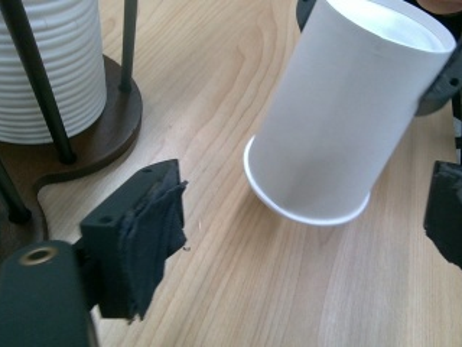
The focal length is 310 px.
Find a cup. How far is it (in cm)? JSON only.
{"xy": [342, 109], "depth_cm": 12.2}
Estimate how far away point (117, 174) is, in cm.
19.0
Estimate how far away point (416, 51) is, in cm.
10.4
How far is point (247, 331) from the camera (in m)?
0.17
